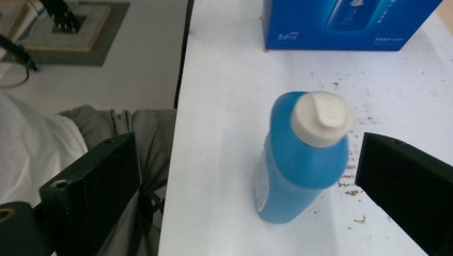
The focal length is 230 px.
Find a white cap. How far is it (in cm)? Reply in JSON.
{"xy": [322, 116], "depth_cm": 12.3}
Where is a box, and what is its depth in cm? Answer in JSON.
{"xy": [359, 25], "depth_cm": 37.4}
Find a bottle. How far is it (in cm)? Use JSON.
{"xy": [302, 163], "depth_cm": 14.5}
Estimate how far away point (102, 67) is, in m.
1.30
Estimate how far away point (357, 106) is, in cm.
36.2
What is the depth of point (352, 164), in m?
0.31
